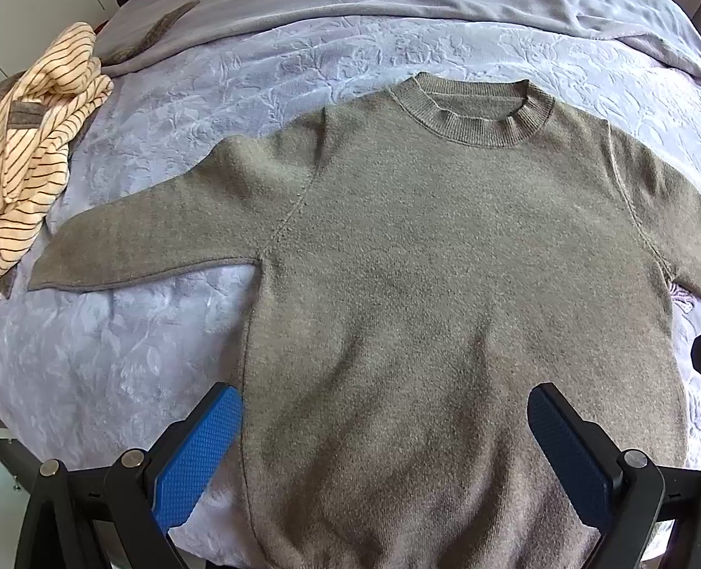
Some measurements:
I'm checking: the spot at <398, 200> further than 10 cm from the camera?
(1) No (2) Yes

2

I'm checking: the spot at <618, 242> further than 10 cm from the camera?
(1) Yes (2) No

1

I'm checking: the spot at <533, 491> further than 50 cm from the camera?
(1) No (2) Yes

1

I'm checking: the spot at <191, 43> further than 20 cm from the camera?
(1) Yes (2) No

1

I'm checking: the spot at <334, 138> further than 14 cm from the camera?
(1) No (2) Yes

2

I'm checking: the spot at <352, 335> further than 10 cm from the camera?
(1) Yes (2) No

1

